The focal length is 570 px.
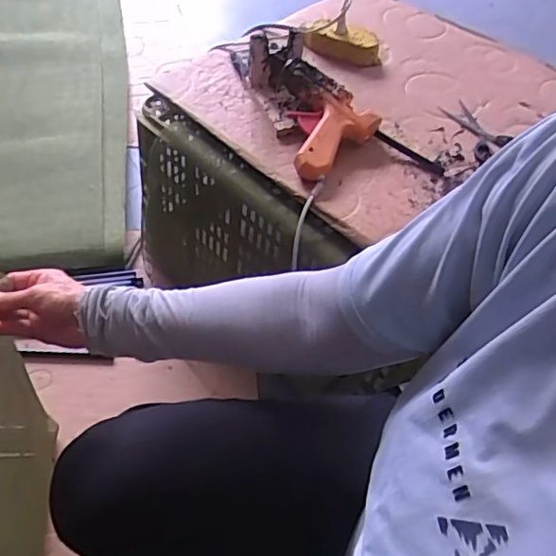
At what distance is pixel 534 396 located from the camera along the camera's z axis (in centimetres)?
27.8

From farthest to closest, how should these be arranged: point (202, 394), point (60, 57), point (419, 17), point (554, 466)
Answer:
point (60, 57) > point (419, 17) > point (202, 394) > point (554, 466)

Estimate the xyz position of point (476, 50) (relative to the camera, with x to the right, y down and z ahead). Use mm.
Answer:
(348, -399, 1009)

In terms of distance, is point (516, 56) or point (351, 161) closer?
point (351, 161)

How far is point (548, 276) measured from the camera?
0.914 feet

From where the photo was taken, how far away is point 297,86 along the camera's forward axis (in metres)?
0.817

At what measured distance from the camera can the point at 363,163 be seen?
801 mm

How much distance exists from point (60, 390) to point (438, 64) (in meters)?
0.813

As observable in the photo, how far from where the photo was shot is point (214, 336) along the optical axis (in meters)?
0.507

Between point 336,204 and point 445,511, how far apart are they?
1.569 ft

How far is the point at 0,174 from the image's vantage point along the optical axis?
3.705 ft

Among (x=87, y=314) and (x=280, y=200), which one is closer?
(x=87, y=314)

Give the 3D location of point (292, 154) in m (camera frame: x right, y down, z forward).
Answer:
(0.020, -0.170, 0.793)

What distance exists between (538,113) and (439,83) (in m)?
0.162

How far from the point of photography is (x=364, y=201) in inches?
29.50

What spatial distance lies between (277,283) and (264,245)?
0.335 m

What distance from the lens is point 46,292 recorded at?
547 mm

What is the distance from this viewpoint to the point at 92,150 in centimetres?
114.2

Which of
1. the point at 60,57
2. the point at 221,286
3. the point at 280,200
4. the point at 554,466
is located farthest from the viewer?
the point at 60,57

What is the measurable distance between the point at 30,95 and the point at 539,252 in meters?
1.243

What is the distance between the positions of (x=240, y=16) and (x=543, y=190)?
164.3 centimetres

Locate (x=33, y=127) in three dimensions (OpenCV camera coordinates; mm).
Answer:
(-508, -314, 1194)

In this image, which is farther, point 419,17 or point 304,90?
point 419,17
